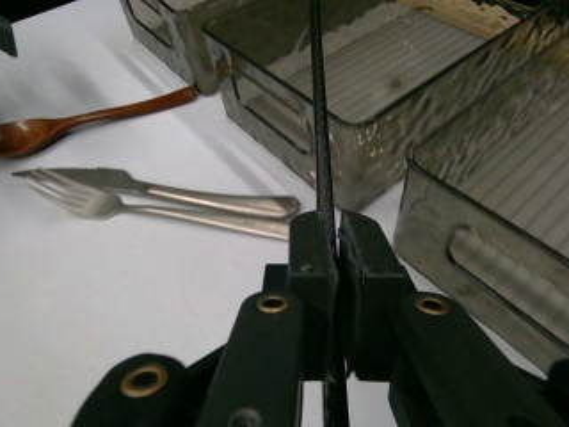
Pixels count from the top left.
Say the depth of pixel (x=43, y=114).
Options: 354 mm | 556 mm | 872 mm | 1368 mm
354 mm
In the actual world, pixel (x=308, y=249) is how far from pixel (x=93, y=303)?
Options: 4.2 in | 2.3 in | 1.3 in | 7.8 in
7.8 in
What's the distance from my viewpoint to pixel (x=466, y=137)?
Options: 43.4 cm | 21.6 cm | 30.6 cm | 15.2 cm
21.6 cm
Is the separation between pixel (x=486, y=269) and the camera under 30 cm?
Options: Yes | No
Yes
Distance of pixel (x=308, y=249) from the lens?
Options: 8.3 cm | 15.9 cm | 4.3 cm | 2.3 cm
8.3 cm
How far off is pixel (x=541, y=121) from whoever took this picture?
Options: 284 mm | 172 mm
284 mm
